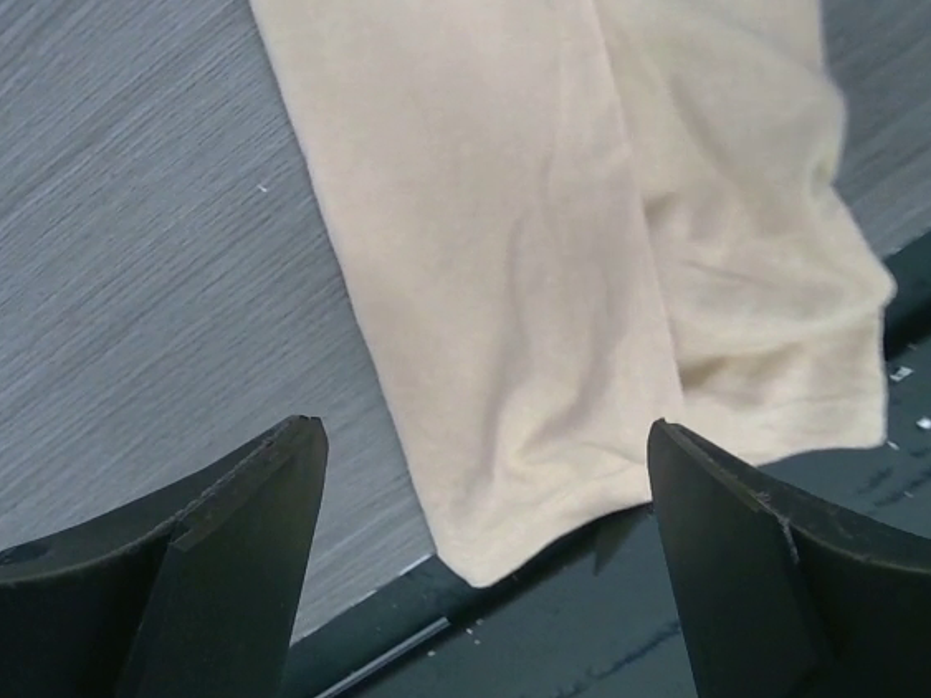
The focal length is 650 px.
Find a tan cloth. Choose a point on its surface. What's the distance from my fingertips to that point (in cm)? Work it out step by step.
Where the fingertips would meet: pixel (486, 434), depth ≈ 14.9 cm
Tan cloth: pixel (571, 152), depth ≈ 26.3 cm
Forward = object depth − fingertip depth = 26.3 − 14.9 = 11.4 cm
Right of the fingertips ≈ 3.2 cm
Down from the fingertips ≈ -10.0 cm
Total distance = √(forward² + right² + down²) = √(11.4² + 3.2² + (-10.0)²) = 15.5 cm
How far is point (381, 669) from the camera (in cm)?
32.4
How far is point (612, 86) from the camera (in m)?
0.26
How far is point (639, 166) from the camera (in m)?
0.27
